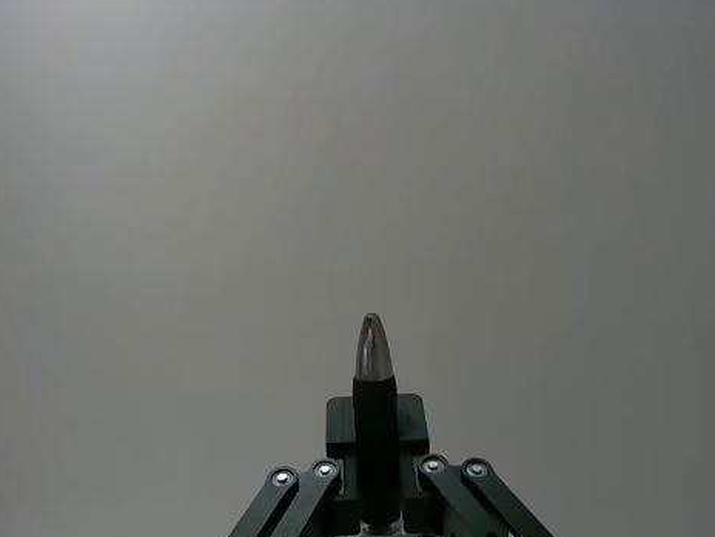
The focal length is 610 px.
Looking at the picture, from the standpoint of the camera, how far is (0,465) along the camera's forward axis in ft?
2.62

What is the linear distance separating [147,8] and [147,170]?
0.443 ft

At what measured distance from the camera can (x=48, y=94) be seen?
0.60m

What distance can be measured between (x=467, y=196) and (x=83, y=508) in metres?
0.58

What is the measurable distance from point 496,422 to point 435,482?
230 millimetres

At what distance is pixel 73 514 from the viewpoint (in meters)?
0.70

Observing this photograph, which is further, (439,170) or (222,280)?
(222,280)

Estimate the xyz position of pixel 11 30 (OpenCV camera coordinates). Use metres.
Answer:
(-0.364, -0.250, 0.622)

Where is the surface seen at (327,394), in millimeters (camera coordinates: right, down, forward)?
(-22, 90, 441)

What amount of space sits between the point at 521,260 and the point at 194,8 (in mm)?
319

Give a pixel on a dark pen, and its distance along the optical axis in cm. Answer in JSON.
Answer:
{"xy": [375, 386], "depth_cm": 15.1}

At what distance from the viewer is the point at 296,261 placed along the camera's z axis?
0.44 metres

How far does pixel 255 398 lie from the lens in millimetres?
490

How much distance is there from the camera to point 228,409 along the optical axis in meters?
0.51

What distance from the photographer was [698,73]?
0.27m

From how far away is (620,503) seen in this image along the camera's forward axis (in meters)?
0.33

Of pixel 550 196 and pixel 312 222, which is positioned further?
pixel 312 222

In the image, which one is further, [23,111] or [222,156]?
[23,111]
